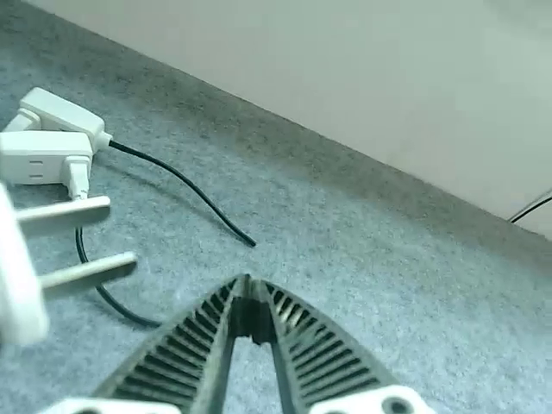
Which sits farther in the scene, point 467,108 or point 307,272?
point 467,108

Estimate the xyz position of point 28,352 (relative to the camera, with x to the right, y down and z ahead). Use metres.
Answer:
(-0.119, 0.066, 0.178)

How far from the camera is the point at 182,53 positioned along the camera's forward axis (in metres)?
0.416

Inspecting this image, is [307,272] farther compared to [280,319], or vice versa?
[307,272]

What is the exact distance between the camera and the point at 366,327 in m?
0.288

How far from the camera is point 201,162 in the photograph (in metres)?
0.325

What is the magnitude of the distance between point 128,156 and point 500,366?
350 mm

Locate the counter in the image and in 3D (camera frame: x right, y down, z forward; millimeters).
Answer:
[388,251], at (95, 42, 372)

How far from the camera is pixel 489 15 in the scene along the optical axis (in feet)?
1.279

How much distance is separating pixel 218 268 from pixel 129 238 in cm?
5.8

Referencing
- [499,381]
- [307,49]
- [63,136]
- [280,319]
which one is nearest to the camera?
[280,319]

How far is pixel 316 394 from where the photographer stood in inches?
3.10

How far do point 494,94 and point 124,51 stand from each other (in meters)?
0.402

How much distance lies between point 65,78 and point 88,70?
28 millimetres

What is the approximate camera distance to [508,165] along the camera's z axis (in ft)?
1.670

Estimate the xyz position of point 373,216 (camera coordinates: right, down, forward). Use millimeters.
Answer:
(87, 10, 402)

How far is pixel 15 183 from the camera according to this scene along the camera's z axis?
241mm

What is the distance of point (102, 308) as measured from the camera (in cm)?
20.6
